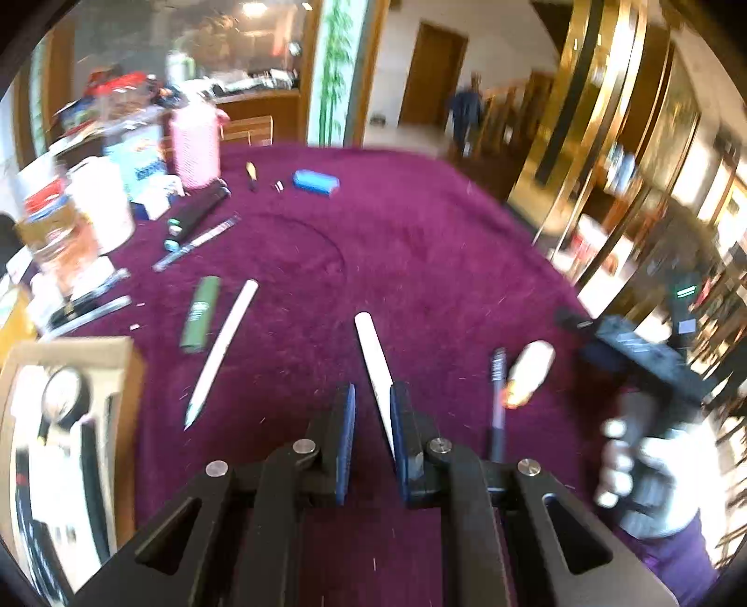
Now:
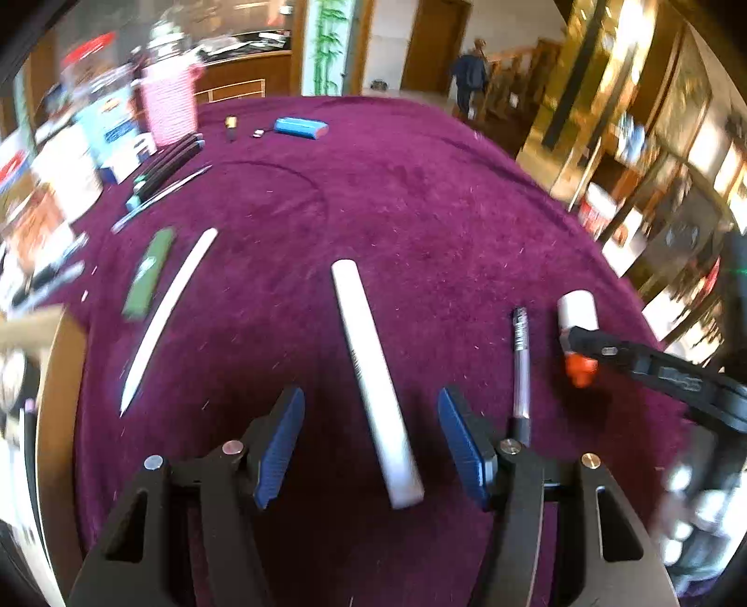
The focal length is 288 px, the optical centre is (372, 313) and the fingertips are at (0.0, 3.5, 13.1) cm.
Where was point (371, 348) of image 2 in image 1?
[386, 381]
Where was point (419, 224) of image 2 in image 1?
[419, 282]
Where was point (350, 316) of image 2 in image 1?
[369, 357]
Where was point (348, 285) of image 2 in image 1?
[366, 334]
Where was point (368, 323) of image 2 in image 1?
[383, 363]
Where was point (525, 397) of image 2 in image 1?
[500, 418]
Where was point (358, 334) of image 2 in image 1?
[376, 371]
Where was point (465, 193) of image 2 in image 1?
[457, 250]
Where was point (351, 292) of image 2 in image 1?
[370, 339]
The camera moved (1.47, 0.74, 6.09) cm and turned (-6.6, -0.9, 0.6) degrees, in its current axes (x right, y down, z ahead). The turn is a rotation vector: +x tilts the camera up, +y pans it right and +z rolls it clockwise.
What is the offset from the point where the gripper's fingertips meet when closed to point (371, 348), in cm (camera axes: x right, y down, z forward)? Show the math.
In image 1: (386, 381)
Lens distortion: small
Without the rotation = (386, 381) rotated by (6.6, 0.9, -0.6) degrees = (391, 347)
Parallax in x = 391 - 371 = 20 px
Pixels from centre = 391 - 372 = 19 px
Depth = (focal length × move right - pixels from centre × move ahead) / parallax = (288 × 1.47 - 19 × 6.09) / 20 = (423.36 - 115.71) / 20 = 307.65 / 20 = 15.4 cm
Right of the camera = (x - centre x) × depth / focal length = (371 - 372) × 15.4 / 288 = -0.1 cm
Down from the camera = (y - centre y) × depth / focal length = (348 - 313) × 15.4 / 288 = 1.9 cm
Offset = (right, down, depth) - fingertips = (-0.1, 1.9, 15.4) - (0.0, 3.5, 13.1) = (-0.1, -1.6, 2.3) cm
Is that point where the fingertips would close? no
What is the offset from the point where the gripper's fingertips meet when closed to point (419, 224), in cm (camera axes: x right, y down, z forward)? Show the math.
In image 1: (419, 282)
Lens distortion: too large to triangulate
Depth by eye ≈ 23.8 cm
Right of the camera ≈ 4.0 cm
Down from the camera ≈ -7.7 cm
Offset = (right, down, depth) - fingertips = (4.0, -7.7, 23.8) - (0.0, 3.5, 13.1) = (4.0, -11.2, 10.7) cm
Is that point where the fingertips would close? no
